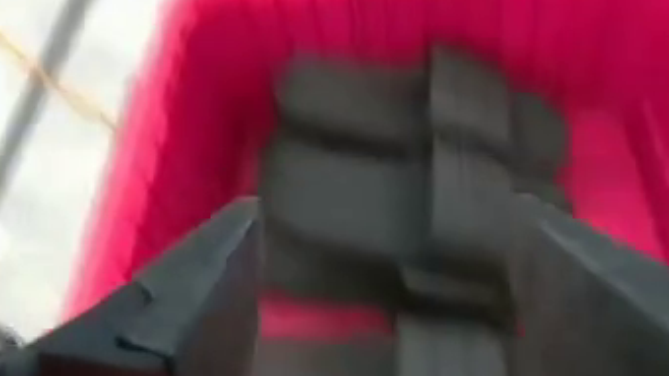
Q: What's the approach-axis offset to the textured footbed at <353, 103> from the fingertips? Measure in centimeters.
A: About 42 centimeters along the axis.
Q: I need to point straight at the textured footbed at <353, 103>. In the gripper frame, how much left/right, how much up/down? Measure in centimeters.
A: It's 1 centimeter right and 13 centimeters down.
